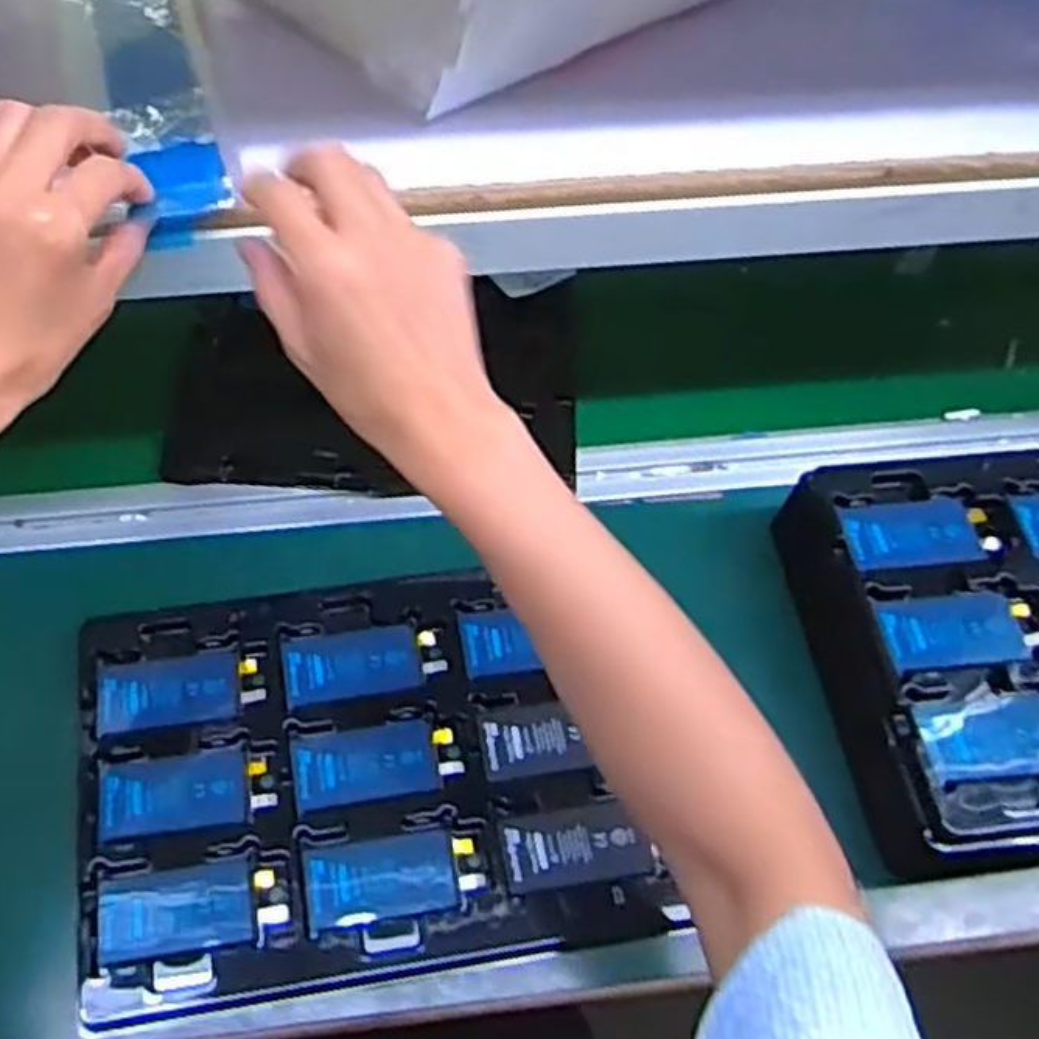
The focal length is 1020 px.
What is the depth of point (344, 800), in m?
0.569
